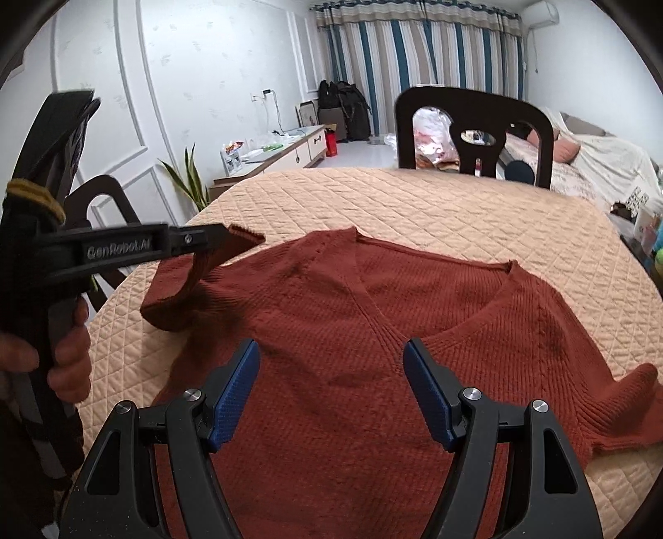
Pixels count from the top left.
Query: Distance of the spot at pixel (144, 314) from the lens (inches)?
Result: It's about 7.8 inches away.
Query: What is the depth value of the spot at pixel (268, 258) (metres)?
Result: Maybe 0.272 metres.
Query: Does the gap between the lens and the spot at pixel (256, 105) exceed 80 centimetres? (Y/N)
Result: Y
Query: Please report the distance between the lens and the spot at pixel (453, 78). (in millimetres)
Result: 2535 millimetres from the camera.
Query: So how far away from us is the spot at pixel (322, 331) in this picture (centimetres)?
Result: I'd say 19.5 centimetres.
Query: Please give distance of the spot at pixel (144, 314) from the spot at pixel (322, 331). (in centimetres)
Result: Best guess: 17.5 centimetres.
